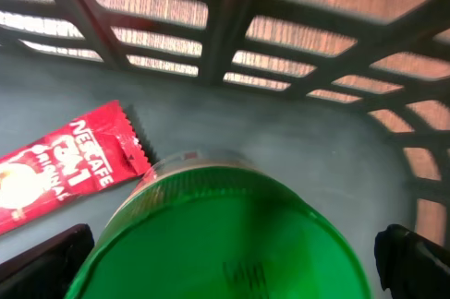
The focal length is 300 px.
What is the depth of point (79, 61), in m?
0.120
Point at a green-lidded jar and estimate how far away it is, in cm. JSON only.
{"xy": [213, 234], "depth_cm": 5.6}
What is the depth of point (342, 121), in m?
0.140
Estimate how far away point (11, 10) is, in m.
0.079
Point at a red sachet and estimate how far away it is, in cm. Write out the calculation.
Position in the image: (88, 156)
Endpoints: (17, 151), (47, 212)
Span in pixels = sqrt((47 - 17)^2 + (212 - 151)^2) = 68 px
Actual span ≈ 2.8 cm
Depth = focal length * actual span / span in pixels = 300 * 2.8 / 68 = 12.4 cm
